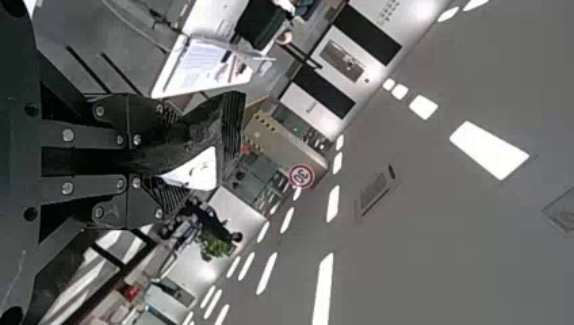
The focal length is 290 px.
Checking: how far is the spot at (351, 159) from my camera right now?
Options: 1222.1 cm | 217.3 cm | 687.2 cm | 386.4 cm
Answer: 687.2 cm
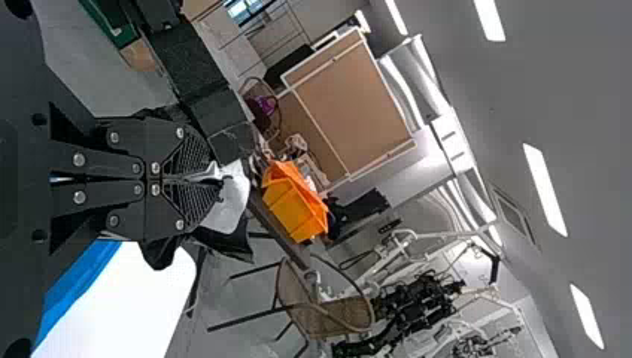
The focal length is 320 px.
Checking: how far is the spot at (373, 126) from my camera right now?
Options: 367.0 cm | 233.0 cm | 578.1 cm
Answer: 367.0 cm
